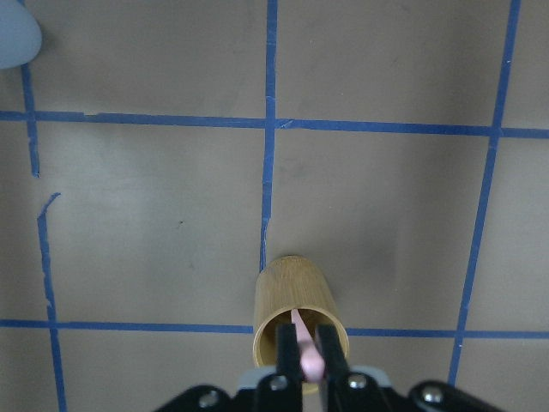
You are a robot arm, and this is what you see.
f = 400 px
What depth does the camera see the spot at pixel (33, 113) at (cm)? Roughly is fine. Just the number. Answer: 41
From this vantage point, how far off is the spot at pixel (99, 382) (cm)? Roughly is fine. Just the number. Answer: 49
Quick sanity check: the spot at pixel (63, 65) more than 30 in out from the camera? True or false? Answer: False
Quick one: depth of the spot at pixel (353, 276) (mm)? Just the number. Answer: 458
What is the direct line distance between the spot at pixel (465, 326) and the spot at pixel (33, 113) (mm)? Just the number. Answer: 538
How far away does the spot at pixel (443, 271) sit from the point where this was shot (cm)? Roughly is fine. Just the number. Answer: 46
